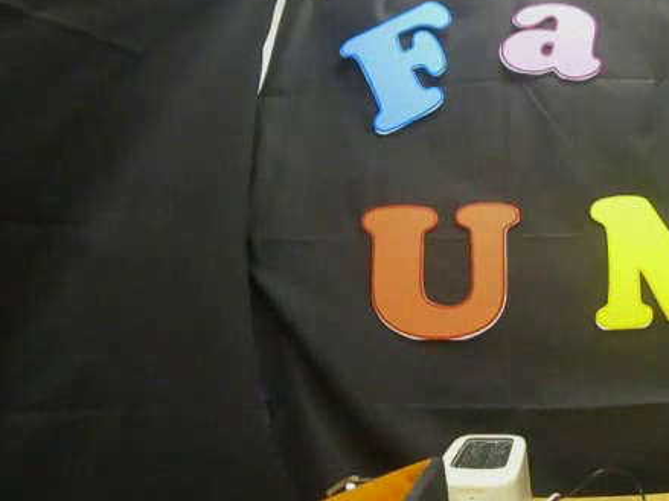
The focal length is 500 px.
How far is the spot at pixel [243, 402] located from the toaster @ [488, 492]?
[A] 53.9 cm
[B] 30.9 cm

A

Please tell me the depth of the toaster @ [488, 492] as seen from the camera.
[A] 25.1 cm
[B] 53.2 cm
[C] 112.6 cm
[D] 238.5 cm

B

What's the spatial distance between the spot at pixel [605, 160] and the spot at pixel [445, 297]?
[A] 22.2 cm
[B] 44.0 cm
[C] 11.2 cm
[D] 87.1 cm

B

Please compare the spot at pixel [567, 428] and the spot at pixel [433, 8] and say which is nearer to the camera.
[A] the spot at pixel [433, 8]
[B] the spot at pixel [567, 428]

B

